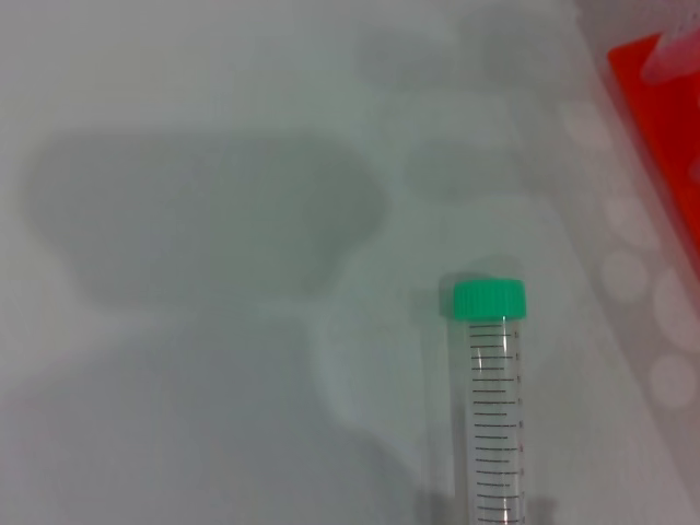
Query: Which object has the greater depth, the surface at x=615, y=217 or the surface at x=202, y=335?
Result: surface at x=615, y=217
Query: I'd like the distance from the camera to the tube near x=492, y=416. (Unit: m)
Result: 0.203
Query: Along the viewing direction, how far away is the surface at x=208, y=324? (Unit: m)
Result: 0.192
